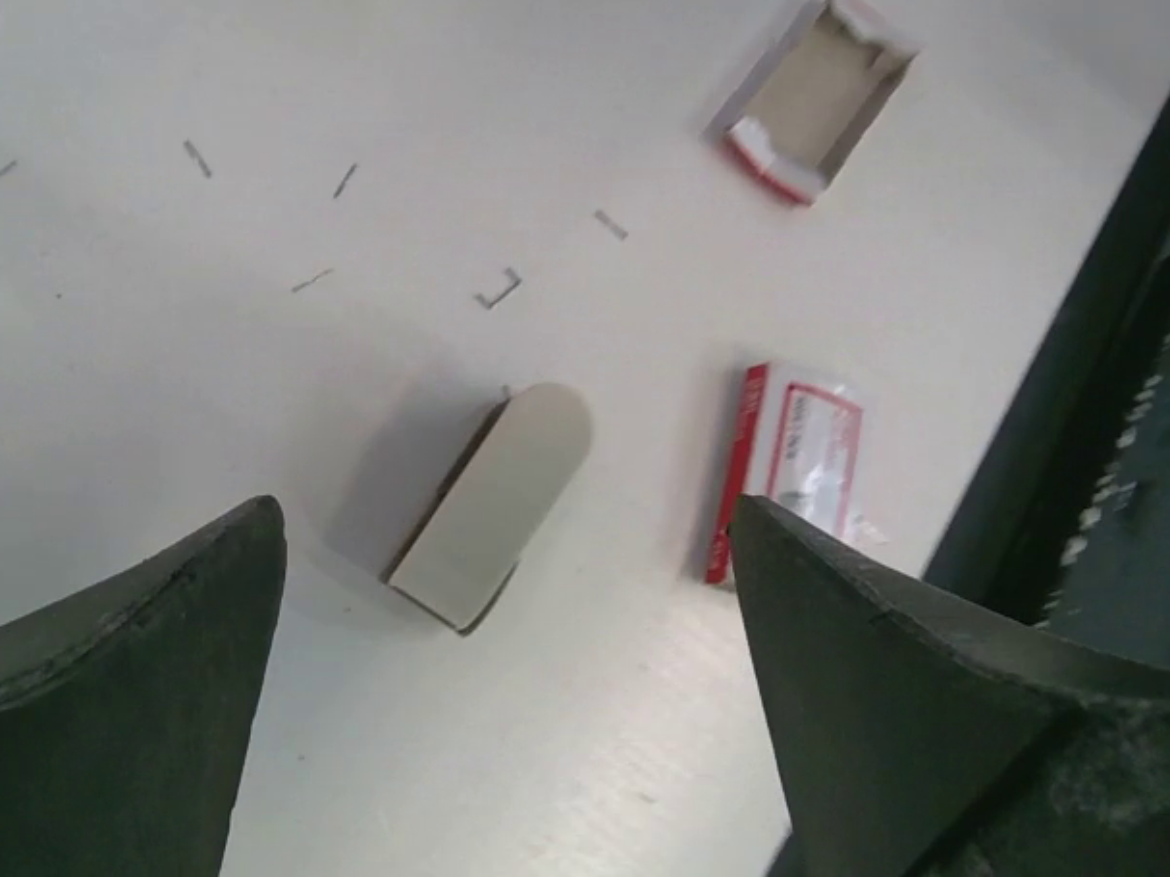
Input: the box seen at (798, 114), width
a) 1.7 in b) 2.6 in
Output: a
